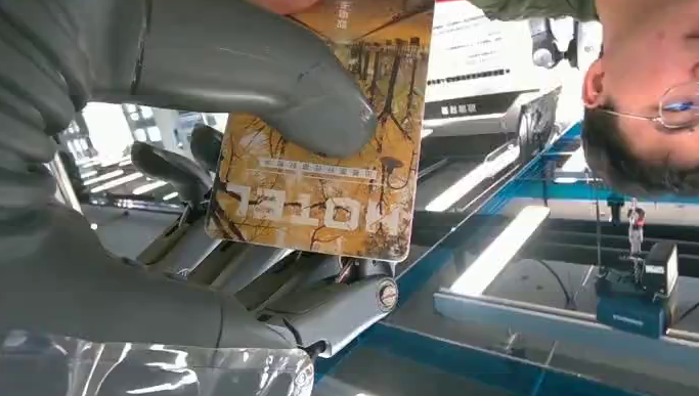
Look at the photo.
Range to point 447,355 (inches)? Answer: 93.0 inches
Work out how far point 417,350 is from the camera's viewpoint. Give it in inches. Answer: 98.2 inches
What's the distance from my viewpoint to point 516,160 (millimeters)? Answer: 4826 millimeters
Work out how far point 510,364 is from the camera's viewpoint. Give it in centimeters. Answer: 212.6 centimeters
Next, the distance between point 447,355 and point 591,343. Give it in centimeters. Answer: 72.8 centimeters
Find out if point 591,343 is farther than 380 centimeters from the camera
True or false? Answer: false
